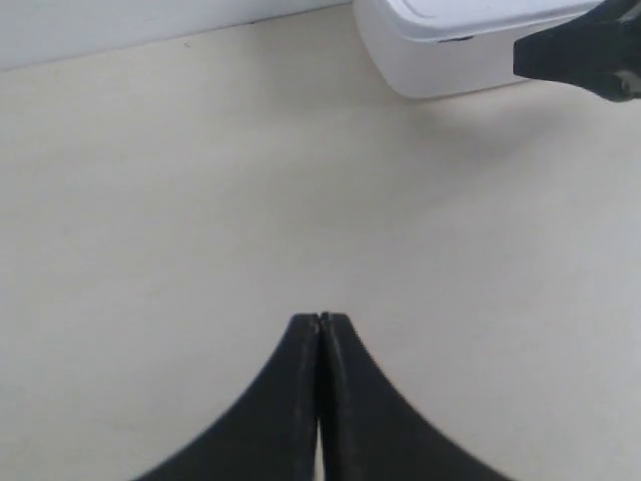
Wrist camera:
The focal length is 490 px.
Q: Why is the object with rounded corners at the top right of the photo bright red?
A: The object with rounded corners at the top right is not red; it is white.
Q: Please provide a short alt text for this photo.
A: Wrist-camera view with dark gripper parts and a white object
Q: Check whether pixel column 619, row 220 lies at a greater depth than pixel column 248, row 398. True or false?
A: True
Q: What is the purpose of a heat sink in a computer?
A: A heat sink draws heat away from components such as the processor so that they do not overheat.
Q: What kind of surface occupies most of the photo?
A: A plain, pale, smooth surface
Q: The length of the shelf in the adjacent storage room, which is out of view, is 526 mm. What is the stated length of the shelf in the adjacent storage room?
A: 526 mm
